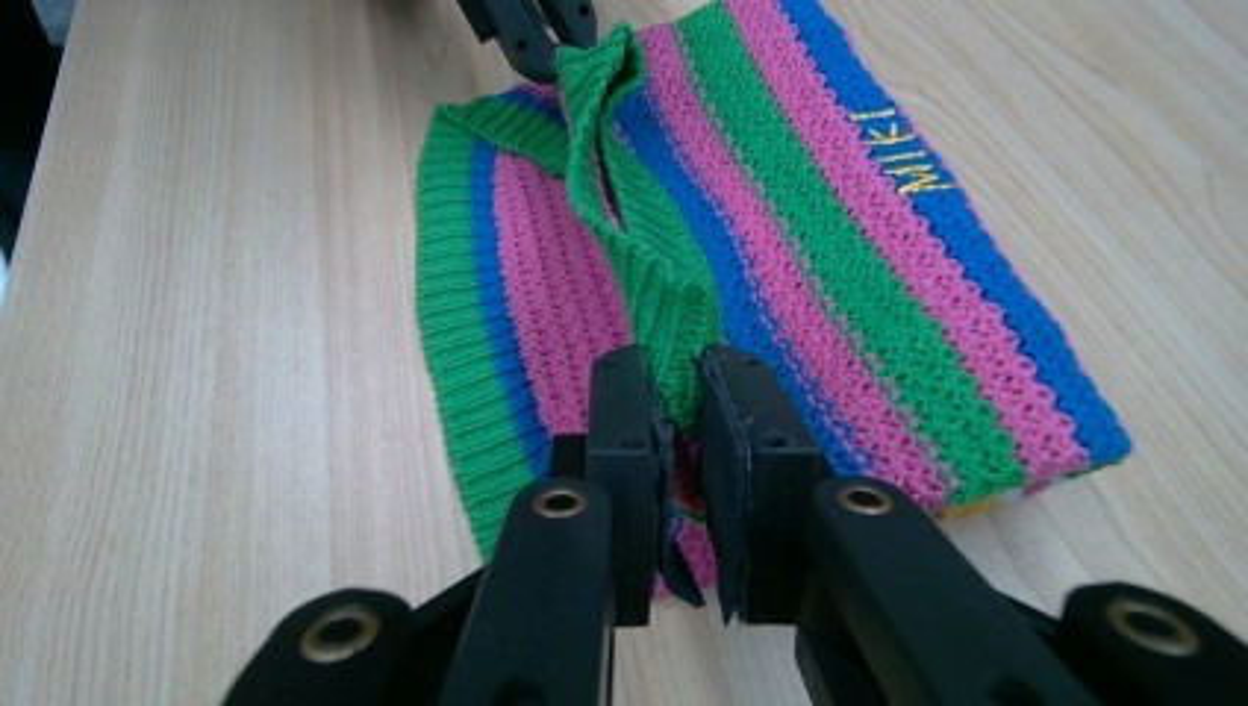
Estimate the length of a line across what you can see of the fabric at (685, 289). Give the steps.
True span: about 14.0 cm
Edge pixels: (425, 349), (979, 222)
Apparent span = sqrt((979 - 425)^2 + (349 - 222)^2) = 568 px
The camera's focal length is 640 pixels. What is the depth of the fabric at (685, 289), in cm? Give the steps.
Distance = focal length * true span / apparent span = 640 * 14.0 / 568 = 15.8 cm
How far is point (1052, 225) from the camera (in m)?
0.19
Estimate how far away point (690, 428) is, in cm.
10.3
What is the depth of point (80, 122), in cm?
20.7
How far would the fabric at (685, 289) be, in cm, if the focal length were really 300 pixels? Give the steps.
Distance = focal length * true span / apparent span = 300 * 14.0 / 568 = 7.4 cm
